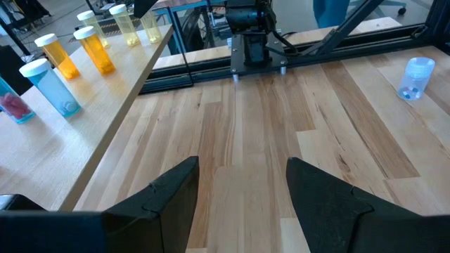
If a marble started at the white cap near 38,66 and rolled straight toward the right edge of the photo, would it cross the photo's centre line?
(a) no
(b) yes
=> (b)
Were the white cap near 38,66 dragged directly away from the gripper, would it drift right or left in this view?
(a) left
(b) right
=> (a)
